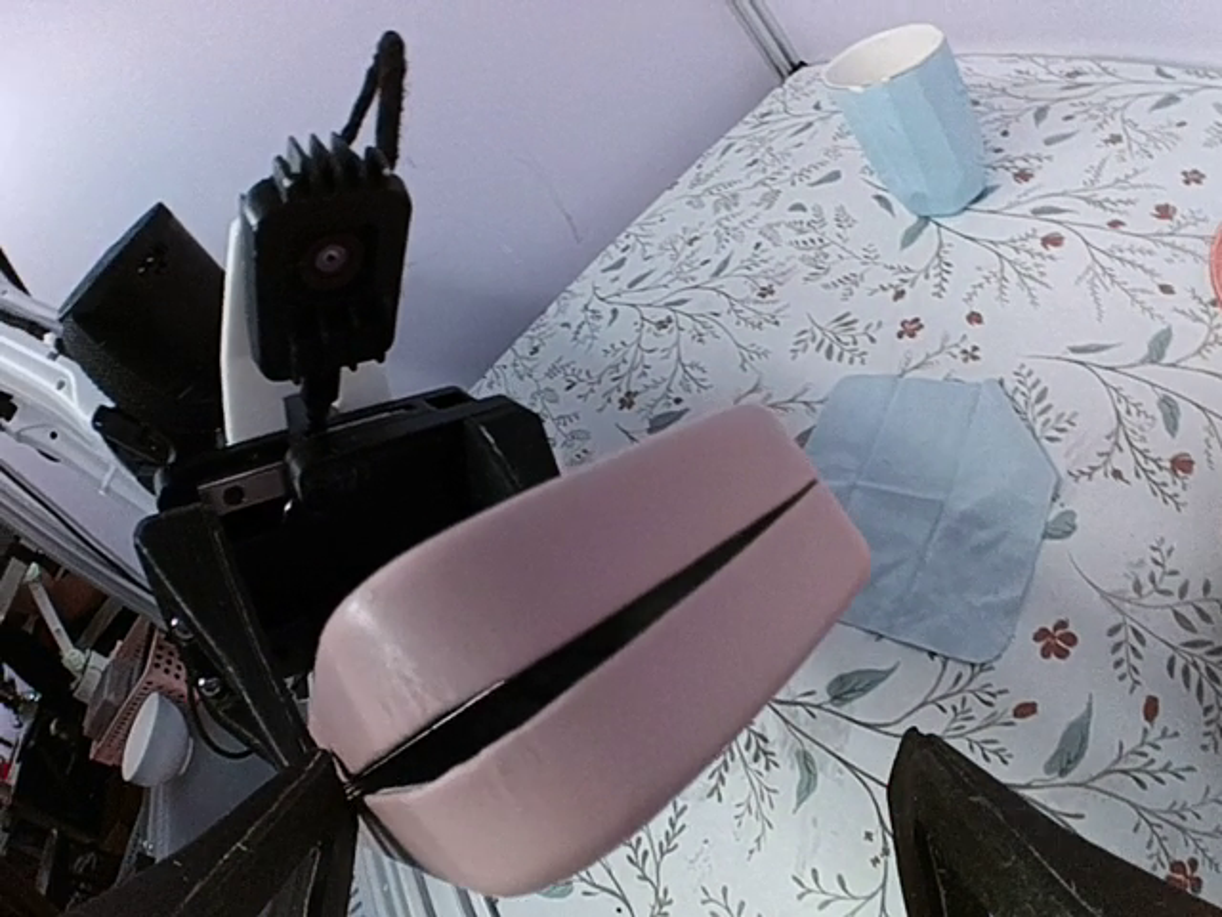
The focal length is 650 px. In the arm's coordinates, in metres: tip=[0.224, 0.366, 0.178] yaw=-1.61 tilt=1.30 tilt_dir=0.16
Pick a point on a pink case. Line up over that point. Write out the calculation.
Pink case: at (472, 606)
Where the gripper would land: (622, 788)
Gap right in the image: about 0.020 m, ignoring height (the point only appears left of the landing spot because of the viewpoint)
Gap up in the image: about 0.002 m
Image right, in the arm's axes = (cos(yaw), sin(yaw)) = (cos(-1.61), sin(-1.61)) = (-0.039, -0.999)
Image up, in the arm's axes = (-sin(yaw), cos(yaw)) = (0.999, -0.039)
Move = gap right * image right + gap up * image up = 0.020 * (-0.039, -0.999) + 0.002 * (0.999, -0.039) = (0.001, -0.020) m
Goal = tip + move = (0.224, 0.366) + (0.001, -0.020) = (0.225, 0.346) m
Distance to move = sqrt(0.001^2 + (-0.020)^2) = 0.02002 m
Lined up before the move (within 0.02 m)? 0.02002 >= 0.02, so no
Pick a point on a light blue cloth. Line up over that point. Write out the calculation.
Light blue cloth: at (930, 463)
Where the gripper would land: (622, 788)
Gap right in the image: about 0.060 m
Gap up in the image: about 0.169 m
Image right, in the arm's axes = (cos(yaw), sin(yaw)) = (cos(-1.61), sin(-1.61)) = (-0.039, -0.999)
Image up, in the arm's axes = (-sin(yaw), cos(yaw)) = (0.999, -0.039)
Move = gap right * image right + gap up * image up = 0.060 * (-0.039, -0.999) + 0.169 * (0.999, -0.039) = (0.166, -0.067) m
Goal = tip + move = (0.224, 0.366) + (0.166, -0.067) = (0.390, 0.299) m
Distance to move = sqrt(0.166^2 + (-0.067)^2) = 0.179 m
Lined up before the move (within 0.02 m)? 0.179 >= 0.02, so no
